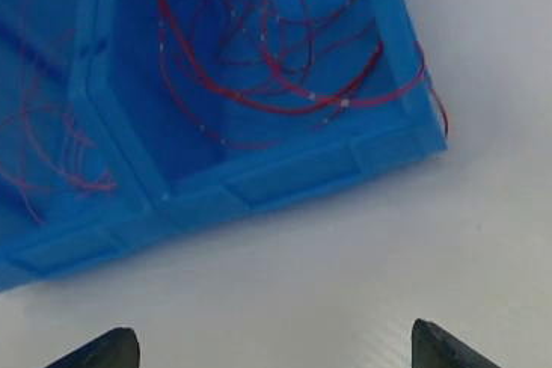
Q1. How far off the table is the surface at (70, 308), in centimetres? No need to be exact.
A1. 0 cm.

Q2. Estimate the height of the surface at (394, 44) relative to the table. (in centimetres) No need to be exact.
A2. 8 cm.

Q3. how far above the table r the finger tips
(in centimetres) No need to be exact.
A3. 15 cm.

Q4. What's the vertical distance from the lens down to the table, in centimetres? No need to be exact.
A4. 27 cm.

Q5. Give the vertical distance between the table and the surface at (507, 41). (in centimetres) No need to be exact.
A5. 0 cm.

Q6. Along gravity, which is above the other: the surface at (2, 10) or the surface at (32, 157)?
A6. The surface at (2, 10).

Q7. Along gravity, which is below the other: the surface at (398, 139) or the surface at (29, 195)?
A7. The surface at (29, 195).

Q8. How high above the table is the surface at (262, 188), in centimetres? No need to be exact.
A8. 4 cm.

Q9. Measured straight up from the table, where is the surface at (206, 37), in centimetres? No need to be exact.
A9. 2 cm.

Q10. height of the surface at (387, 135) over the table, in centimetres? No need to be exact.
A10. 5 cm.

